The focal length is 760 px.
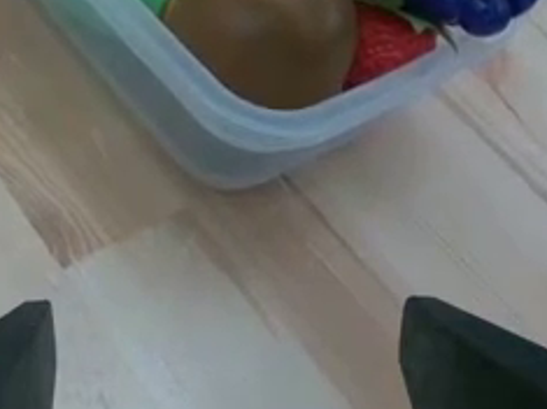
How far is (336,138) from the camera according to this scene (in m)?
0.19

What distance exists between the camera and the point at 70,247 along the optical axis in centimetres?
20.3

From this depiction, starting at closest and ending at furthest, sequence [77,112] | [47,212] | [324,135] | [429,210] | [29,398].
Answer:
[29,398] < [324,135] < [47,212] < [77,112] < [429,210]

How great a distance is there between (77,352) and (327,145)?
8.5 cm

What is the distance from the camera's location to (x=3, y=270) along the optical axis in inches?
7.60

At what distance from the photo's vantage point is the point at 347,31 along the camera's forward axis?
197mm

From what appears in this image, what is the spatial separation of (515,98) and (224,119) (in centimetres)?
16.1

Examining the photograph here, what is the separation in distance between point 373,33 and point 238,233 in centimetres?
6.8

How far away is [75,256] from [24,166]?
0.03 meters

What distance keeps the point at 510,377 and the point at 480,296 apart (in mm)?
163

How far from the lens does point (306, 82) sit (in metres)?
0.19

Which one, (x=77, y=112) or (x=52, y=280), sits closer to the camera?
(x=52, y=280)

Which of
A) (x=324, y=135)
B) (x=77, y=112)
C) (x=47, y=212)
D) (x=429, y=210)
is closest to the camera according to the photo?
(x=324, y=135)

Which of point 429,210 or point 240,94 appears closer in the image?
point 240,94

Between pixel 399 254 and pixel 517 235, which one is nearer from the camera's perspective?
pixel 399 254

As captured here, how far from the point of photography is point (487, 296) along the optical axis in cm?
24.2

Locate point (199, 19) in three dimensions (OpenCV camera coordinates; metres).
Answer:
(-0.019, -0.047, 0.191)

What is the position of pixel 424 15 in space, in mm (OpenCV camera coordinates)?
(41, -53, 217)

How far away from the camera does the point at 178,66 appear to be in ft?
0.61

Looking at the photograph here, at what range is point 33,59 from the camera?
0.24 meters

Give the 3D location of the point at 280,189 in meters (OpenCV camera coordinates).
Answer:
(0.001, -0.005, 0.240)

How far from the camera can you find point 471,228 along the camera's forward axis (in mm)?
256

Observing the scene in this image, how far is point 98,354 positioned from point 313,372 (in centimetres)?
5.8
